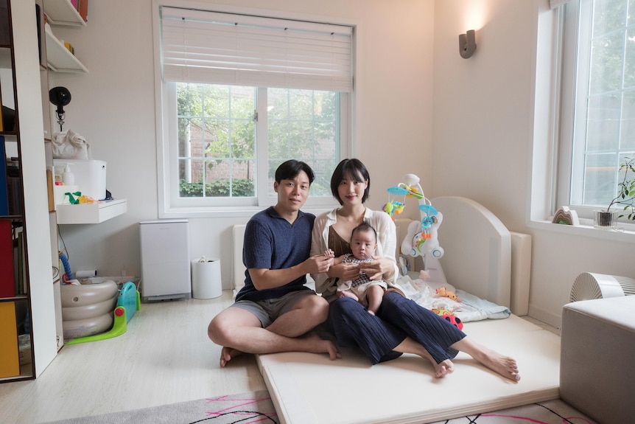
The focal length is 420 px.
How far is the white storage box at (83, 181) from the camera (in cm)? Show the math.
Endpoints: (54, 171), (106, 171)
Real size ≈ 29.8 cm
Size in the image = 106 - 54 = 52 px
Depth = focal length × real size / size in the image = 420 × 29.8 / 52 = 240.7 cm
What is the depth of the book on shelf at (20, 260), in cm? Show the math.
Endpoints: (17, 226), (20, 294)
Real size ≈ 28.0 cm
Size in the image = √((20 - 17)² + (294 - 226)²) = 68 px
Depth = focal length × real size / size in the image = 420 × 28.0 / 68 = 172.9 cm
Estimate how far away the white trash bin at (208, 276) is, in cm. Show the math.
Endpoints: (203, 257), (203, 299)
Real size ≈ 29.7 cm
Size in the image = 299 - 257 = 42 px
Depth = focal length × real size / size in the image = 420 × 29.7 / 42 = 297.0 cm
